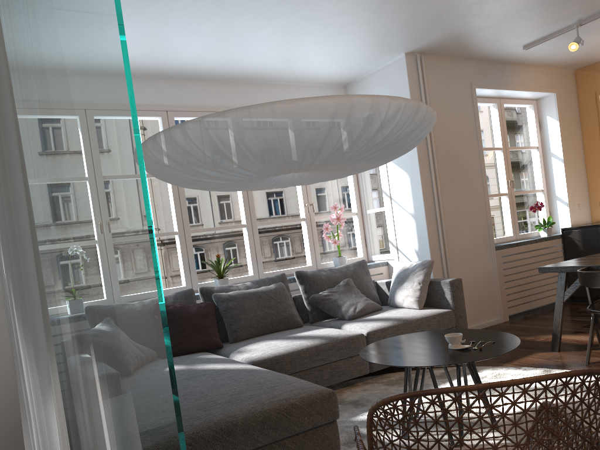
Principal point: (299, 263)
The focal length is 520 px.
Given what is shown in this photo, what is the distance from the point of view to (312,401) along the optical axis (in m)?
2.43

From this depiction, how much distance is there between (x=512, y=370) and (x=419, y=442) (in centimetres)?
272

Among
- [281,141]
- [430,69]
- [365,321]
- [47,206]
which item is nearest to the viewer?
[47,206]

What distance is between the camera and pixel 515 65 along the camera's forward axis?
19.1 feet

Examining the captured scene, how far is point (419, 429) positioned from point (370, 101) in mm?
1827

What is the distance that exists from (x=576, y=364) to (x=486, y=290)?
1.75 meters

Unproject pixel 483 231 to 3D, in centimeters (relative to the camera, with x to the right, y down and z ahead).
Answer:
(192, -34, 542)

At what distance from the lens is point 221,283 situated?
184 inches

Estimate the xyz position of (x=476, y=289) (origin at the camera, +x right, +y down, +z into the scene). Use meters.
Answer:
(1.82, 0.26, 5.34)

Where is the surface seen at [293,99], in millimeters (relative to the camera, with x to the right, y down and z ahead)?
(-25, -597, 1887)

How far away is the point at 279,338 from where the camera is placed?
3857 mm

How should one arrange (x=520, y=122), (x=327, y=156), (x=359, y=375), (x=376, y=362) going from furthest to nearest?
(x=520, y=122) > (x=359, y=375) > (x=376, y=362) > (x=327, y=156)

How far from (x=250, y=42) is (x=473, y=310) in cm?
334

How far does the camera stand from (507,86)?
570cm

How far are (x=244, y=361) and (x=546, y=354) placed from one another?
7.81 feet

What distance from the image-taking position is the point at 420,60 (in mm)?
5043

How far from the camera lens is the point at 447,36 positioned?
4662 millimetres

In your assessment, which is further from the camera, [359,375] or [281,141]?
[359,375]

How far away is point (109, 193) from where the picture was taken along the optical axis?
0.93m

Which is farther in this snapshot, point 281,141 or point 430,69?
point 430,69

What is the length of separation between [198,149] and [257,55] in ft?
9.20

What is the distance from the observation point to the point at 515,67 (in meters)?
5.82

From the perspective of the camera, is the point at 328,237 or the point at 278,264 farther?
the point at 278,264
